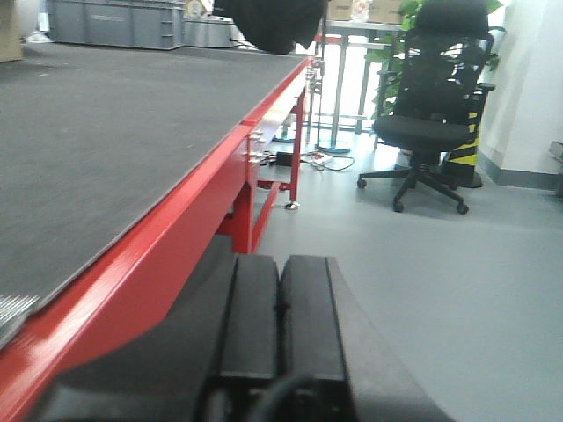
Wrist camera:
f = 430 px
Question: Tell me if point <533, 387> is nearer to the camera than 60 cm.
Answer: No

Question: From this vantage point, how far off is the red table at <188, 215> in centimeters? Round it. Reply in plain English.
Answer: It's roughly 47 cm from the lens.

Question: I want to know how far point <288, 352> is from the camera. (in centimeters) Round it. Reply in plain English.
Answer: Maybe 8 cm.

